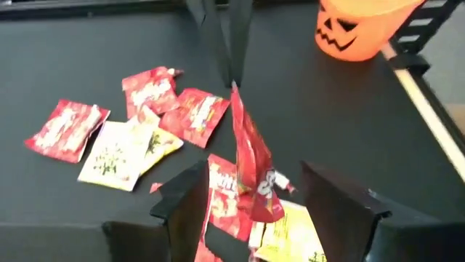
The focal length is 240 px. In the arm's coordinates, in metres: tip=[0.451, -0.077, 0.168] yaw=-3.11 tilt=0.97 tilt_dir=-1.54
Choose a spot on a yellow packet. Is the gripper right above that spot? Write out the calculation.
Yellow packet: at (291, 244)
Where the gripper would land: (245, 243)
Offset right in the picture ≈ 0.045 m
Offset up in the picture ≈ -0.003 m
Picture right, in the arm's axes = (cos(yaw), sin(yaw)) = (cos(-3.11), sin(-3.11)) = (-1.000, -0.032)
Picture up, in the arm's axes = (-sin(yaw), cos(yaw)) = (0.032, -1.000)
Move = offset right × picture right + offset up × picture up = 0.045 × (-1.000, -0.032) + (-0.003) × (0.032, -1.000) = (-0.045, 0.002) m
Target = tip + move = (0.451, -0.077) + (-0.045, 0.002) = (0.406, -0.075) m
Distance to move = √((-0.045)² + 0.002²) = 0.045 m
Lined up (within 0.02 m)? 0.045 ≥ 0.02, so no
